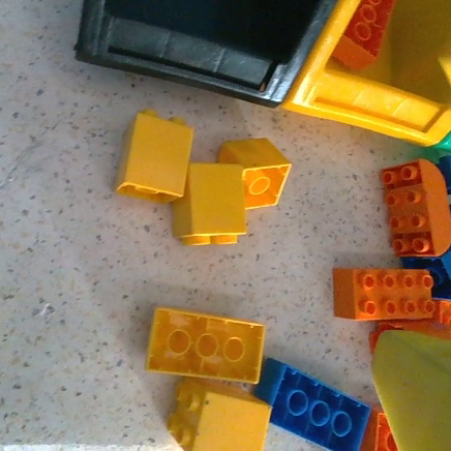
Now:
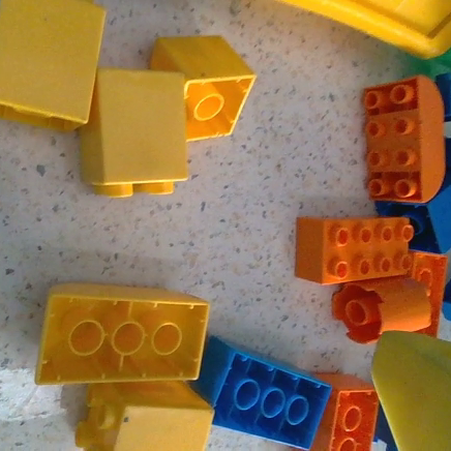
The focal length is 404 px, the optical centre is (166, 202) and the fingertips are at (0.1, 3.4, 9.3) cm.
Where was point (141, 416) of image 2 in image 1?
[218, 401]
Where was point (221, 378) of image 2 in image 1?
[276, 385]
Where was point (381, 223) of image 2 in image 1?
[402, 273]
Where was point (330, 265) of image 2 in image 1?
[360, 304]
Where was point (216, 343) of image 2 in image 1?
[272, 362]
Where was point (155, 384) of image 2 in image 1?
[227, 382]
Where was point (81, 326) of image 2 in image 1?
[175, 333]
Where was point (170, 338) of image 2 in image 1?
[236, 349]
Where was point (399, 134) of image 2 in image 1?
[411, 203]
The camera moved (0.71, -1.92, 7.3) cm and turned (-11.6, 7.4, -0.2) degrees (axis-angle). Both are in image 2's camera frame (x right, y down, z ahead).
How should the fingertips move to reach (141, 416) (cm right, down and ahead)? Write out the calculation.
Match in image 1: (218, 401)
Lens distortion: small
Corrected for the turn = (218, 401) rotated by (11.6, -7.4, 0.2) degrees = (163, 306)
Shift in y = 306 - 416 = -110 px
Pixels from centre = 306 - 202 = 104 px
Depth = (focal length * move down - pixels from centre * move ahead) / shift = (404 * (-1.92) - 104 * 7.3) / (-110) = (-775.68 - 759.2) / (-110) = -1534.88 / (-110) = 14.0 cm
Right of the camera = (x - centre x) * depth / focal length = (141 - 166) * 14.0 / 404 = -0.9 cm
Down from the camera = (y - centre y) * depth / focal length = (416 - 202) * 14.0 / 404 = 7.4 cm
From the fingertips = (right, down, depth) - fingertips = (-0.9, 7.4, 14.0) - (0.1, 3.4, 9.3) = (-1.0, 4.0, 4.7) cm
Between the fingers? no
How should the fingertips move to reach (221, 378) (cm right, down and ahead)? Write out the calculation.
Match in image 1: (276, 385)
Lens distortion: small
Corrected for the turn = (276, 385) rotated by (11.6, -7.4, 0.2) degrees = (216, 291)
Shift in y = 291 - 378 = -87 px
Pixels from centre = 291 - 202 = 89 px
Depth = (focal length * move down - pixels from centre * move ahead) / shift = (404 * (-1.92) - 89 * 7.3) / (-87) = (-775.68 - 649.7) / (-87) = -1425.38 / (-87) = 16.4 cm
Right of the camera = (x - centre x) * depth / focal length = (221 - 166) * 16.4 / 404 = 2.2 cm
Down from the camera = (y - centre y) * depth / focal length = (378 - 202) * 16.4 / 404 = 7.1 cm
From the fingertips = (right, down, depth) - fingertips = (2.2, 7.1, 16.4) - (0.1, 3.4, 9.3) = (2.1, 3.7, 7.1) cm
Between the fingers? no
